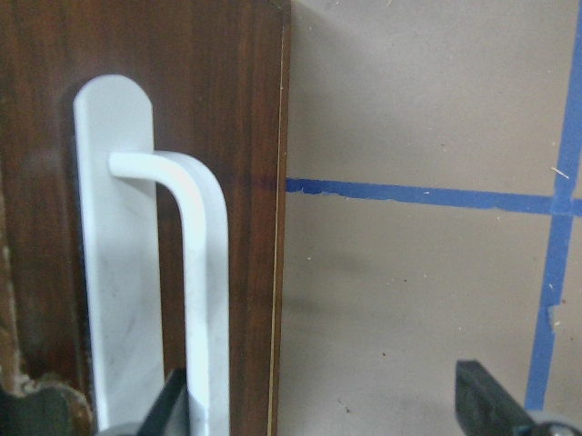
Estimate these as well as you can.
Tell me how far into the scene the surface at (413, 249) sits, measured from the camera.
25.2 centimetres
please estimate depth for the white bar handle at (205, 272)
12.1 centimetres
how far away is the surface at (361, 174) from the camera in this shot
25.7 centimetres
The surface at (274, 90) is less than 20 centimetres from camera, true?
nope
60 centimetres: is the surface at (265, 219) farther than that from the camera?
nope
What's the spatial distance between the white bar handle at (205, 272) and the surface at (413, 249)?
16.3 centimetres
